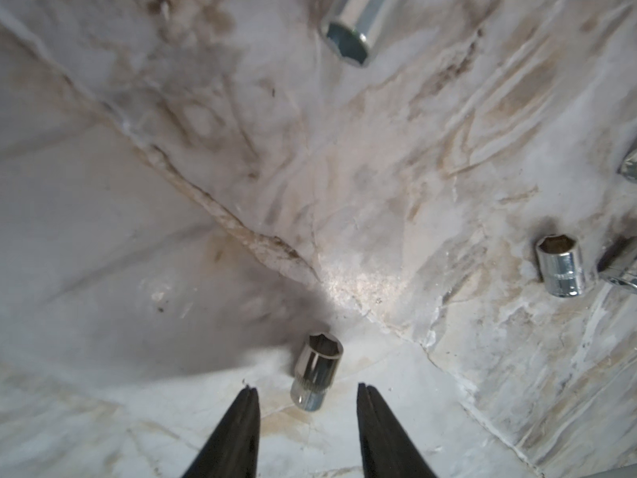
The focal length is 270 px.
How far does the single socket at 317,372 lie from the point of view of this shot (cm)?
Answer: Around 9.8 cm.
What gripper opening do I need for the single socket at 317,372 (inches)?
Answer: I'd put it at 0.6 in.
